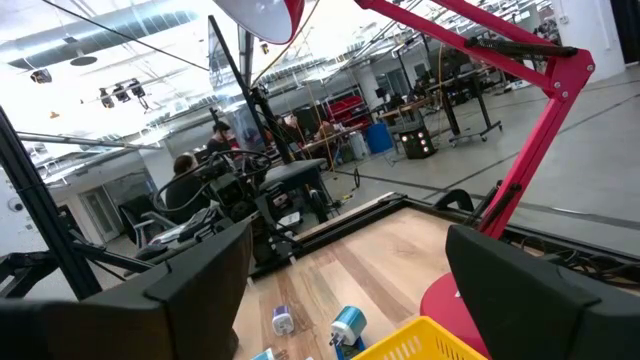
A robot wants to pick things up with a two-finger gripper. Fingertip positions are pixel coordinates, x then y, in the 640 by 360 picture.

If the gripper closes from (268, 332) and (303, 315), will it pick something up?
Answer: Yes

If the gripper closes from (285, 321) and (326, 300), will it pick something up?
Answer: No

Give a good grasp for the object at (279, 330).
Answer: [[269, 333], [299, 316]]

